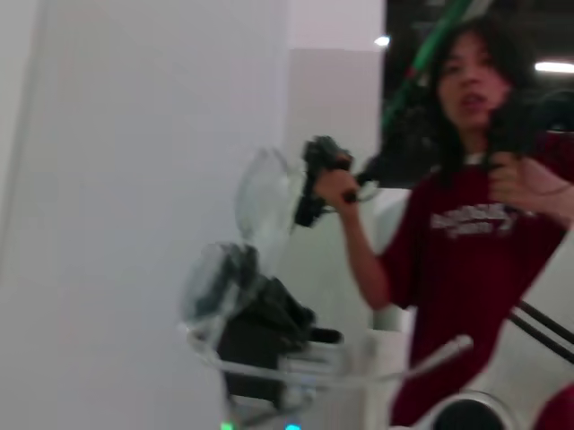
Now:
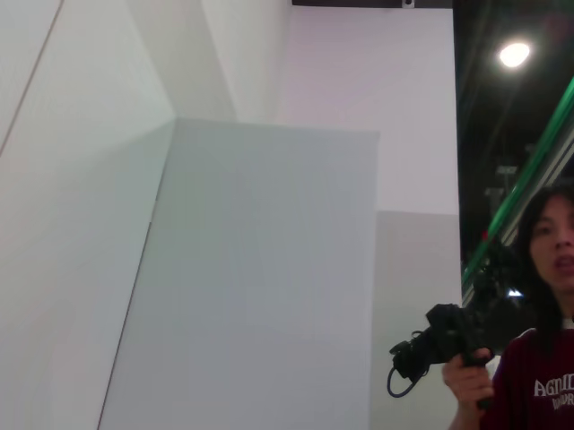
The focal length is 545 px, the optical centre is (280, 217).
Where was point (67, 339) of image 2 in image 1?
out of view
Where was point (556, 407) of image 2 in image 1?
[451, 236]
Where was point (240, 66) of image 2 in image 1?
out of view
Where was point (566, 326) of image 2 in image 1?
[468, 162]
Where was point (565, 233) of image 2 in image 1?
[472, 70]
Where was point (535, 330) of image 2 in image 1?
[439, 167]
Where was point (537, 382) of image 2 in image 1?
[435, 214]
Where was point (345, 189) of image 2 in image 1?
[248, 24]
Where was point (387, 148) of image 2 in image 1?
out of view
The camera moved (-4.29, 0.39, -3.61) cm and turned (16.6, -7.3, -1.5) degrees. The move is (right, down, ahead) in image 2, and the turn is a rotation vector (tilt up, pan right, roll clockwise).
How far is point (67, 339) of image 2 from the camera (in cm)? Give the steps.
Same point in image 1: out of view, so can't triangulate
Depth ≈ 66.5 cm
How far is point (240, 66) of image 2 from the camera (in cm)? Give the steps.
Same point in image 1: out of view, so can't triangulate
Depth ≈ 149.2 cm
